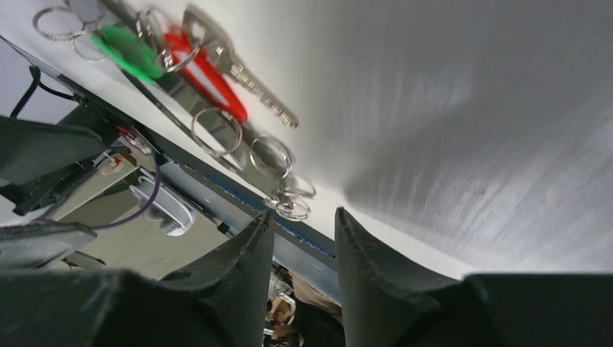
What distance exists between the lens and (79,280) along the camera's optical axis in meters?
0.03

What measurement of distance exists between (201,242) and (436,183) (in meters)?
2.68

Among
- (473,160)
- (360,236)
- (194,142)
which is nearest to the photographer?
(473,160)

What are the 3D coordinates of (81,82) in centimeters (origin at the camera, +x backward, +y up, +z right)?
(-38.6, 11.7, -28.3)

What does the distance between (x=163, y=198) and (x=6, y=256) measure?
635 millimetres

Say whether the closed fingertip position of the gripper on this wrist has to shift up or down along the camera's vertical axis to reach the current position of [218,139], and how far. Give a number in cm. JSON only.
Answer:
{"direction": "up", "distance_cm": 3.7}

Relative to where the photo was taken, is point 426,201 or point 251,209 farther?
point 251,209

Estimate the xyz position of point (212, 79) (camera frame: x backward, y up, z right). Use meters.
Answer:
(-0.124, 0.039, -0.038)

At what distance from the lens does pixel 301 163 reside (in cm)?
14.9

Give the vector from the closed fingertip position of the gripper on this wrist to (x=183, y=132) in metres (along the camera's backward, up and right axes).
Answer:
(-0.109, 0.054, -0.102)

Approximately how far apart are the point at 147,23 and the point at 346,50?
9.7cm

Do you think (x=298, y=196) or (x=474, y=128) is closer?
(x=474, y=128)

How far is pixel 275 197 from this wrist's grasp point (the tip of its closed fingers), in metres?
0.06

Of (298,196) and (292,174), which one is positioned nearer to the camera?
(292,174)

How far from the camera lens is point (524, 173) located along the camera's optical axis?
71mm

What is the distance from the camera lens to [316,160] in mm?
136

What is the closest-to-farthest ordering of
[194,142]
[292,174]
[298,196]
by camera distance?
1. [292,174]
2. [298,196]
3. [194,142]

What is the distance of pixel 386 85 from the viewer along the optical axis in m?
0.08

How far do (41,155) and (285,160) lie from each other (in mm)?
162

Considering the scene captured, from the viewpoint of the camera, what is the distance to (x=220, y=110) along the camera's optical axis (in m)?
0.15

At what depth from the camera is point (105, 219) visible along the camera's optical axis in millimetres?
836

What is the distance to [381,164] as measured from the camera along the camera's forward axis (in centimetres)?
10.6

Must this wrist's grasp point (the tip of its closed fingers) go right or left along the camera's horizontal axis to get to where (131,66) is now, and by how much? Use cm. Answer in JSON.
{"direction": "left", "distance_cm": 8.8}

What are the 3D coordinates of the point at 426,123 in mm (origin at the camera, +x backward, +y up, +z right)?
(-78, 13, 30)

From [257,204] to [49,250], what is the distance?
174mm

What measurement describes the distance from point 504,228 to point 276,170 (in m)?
0.11

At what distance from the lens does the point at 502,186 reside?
7.9 cm
